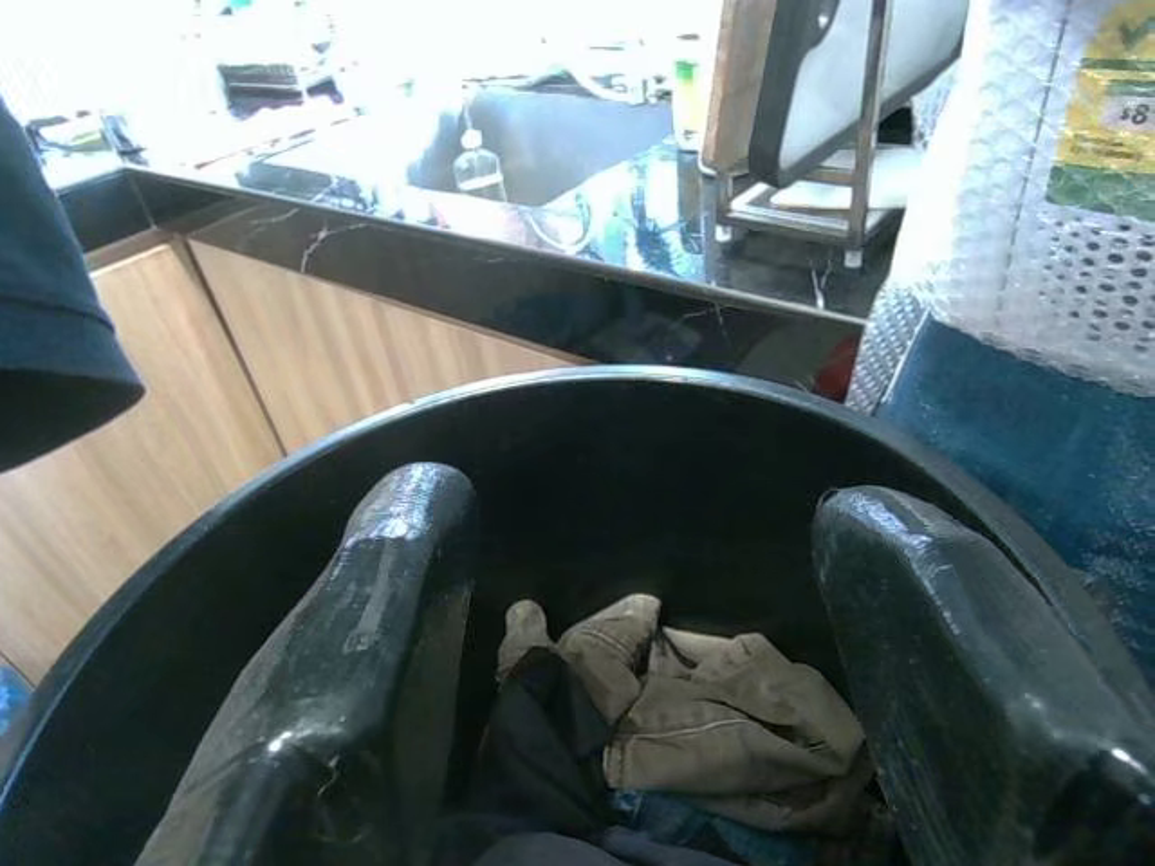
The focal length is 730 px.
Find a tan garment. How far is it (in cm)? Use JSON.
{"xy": [740, 729], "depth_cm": 32.0}
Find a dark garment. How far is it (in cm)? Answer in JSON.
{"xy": [65, 374], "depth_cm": 26.3}
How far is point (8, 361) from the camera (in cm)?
24.3
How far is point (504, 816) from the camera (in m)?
0.288
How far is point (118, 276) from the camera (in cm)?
112.2
